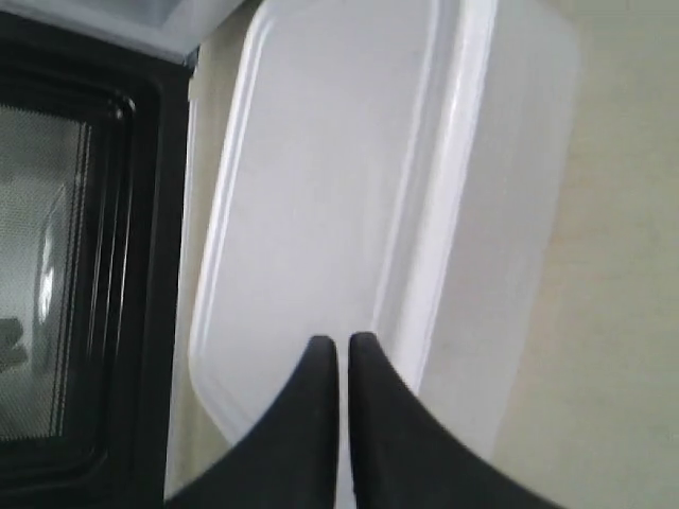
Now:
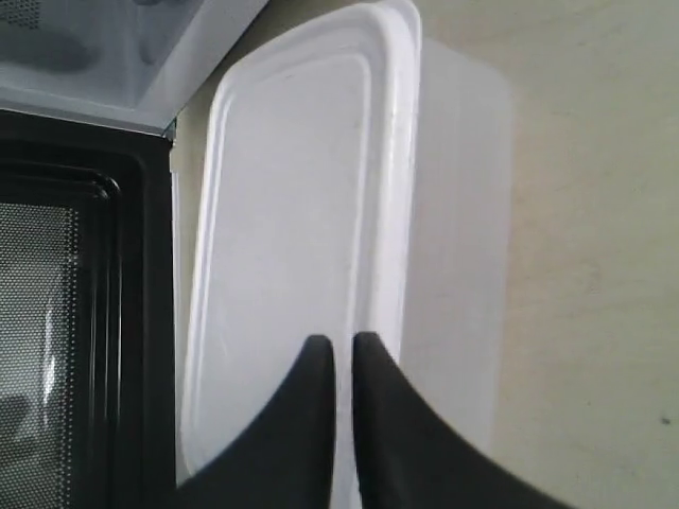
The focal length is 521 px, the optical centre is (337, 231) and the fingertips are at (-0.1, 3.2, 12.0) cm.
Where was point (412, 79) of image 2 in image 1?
[488, 9]
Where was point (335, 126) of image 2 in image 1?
[391, 56]
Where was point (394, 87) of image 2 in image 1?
[465, 19]
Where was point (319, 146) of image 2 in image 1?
[370, 77]
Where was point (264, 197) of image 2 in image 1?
[300, 128]
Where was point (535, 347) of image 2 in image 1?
[572, 306]
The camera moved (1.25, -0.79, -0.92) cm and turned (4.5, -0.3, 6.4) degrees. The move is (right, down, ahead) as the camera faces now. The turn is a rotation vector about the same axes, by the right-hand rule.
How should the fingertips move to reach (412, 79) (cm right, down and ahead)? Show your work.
In image 1: (488, 9)
Lens distortion: small
Corrected for the turn = (488, 9) rotated by (-4.5, 0.3, -6.4) degrees = (464, 41)
Shift in x = 464 − 412 = 52 px
Pixels from centre = 464 − 337 = 127 px
Depth = (focal length × move right − pixels from centre × move ahead) / shift = (521 × 1.25 − 127 × (-0.92)) / 52 = (651.25 − (-116.84)) / 52 = 768.09 / 52 = 14.8 cm
Right of the camera = (x − centre x) × depth / focal length = (412 − 337) × 14.8 / 521 = 2.1 cm
Down from the camera = (y − centre y) × depth / focal length = (79 − 231) × 14.8 / 521 = -4.3 cm
Offset = (right, down, depth) − fingertips = (2.1, -4.3, 14.8) − (-0.1, 3.2, 12.0) = (2.2, -7.5, 2.8) cm
Between the fingers? no
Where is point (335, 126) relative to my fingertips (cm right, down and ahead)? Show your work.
In image 1: (391, 56)
Lens distortion: small
Corrected for the turn = (391, 56) rotated by (-4.5, 0.3, -6.4) degrees = (375, 95)
Shift in x = 375 − 335 = 40 px
Pixels from centre = 375 − 337 = 38 px
Depth = (focal length × move right − pixels from centre × move ahead) / shift = (521 × 1.25 − 38 × (-0.92)) / 40 = (651.25 − (-34.96)) / 40 = 686.21 / 40 = 17.2 cm
Right of the camera = (x − centre x) × depth / focal length = (335 − 337) × 17.2 / 521 = -0.1 cm
Down from the camera = (y − centre y) × depth / focal length = (126 − 231) × 17.2 / 521 = -3.5 cm
Offset = (right, down, depth) − fingertips = (-0.1, -3.5, 17.2) − (-0.1, 3.2, 12.0) = (0.0, -6.7, 5.2) cm
Between the fingers? no
